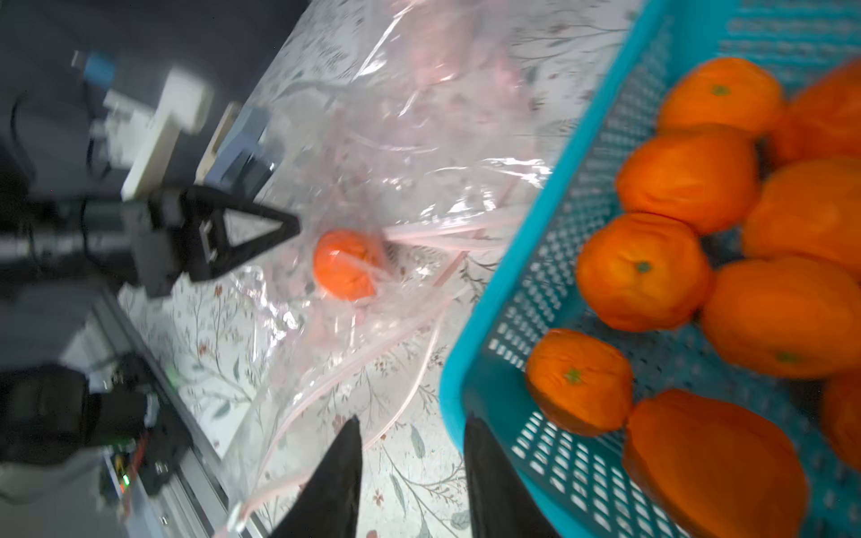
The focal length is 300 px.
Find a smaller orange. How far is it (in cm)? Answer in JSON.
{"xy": [578, 370], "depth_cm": 19.0}
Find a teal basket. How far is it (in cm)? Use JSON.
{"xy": [572, 469], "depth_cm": 17.1}
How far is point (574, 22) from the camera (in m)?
0.354
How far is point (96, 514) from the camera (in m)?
0.381
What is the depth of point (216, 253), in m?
0.232
